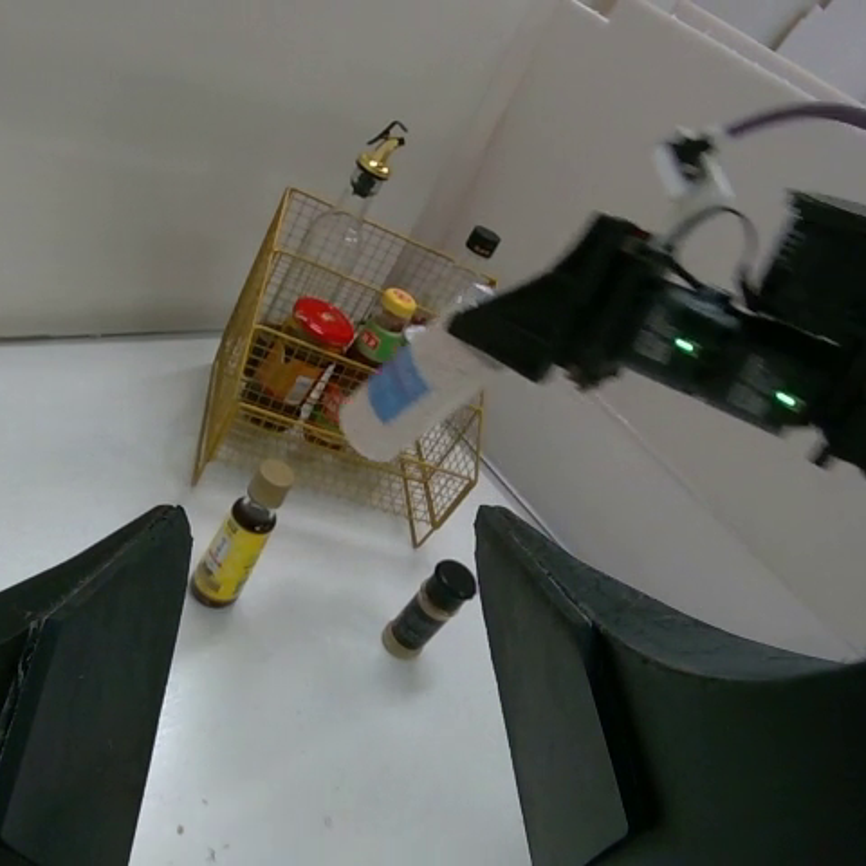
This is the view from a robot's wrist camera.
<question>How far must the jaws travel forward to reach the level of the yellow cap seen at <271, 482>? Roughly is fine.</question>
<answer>The yellow cap seen at <271, 482>: 22 cm.</answer>
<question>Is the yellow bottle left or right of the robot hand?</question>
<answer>I'd say left.</answer>
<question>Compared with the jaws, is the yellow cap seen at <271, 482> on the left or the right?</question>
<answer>I'm going with left.</answer>
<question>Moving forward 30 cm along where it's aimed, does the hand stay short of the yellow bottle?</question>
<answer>no</answer>
